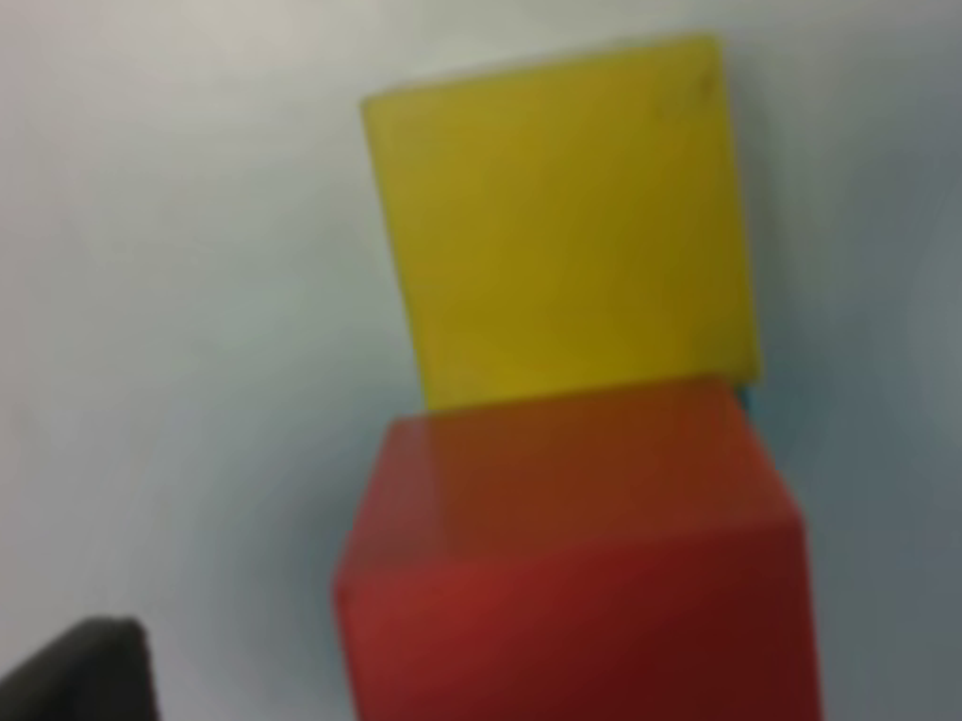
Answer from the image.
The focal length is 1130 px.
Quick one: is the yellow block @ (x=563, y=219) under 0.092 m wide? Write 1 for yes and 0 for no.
1
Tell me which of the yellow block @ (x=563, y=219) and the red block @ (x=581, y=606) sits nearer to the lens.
red block
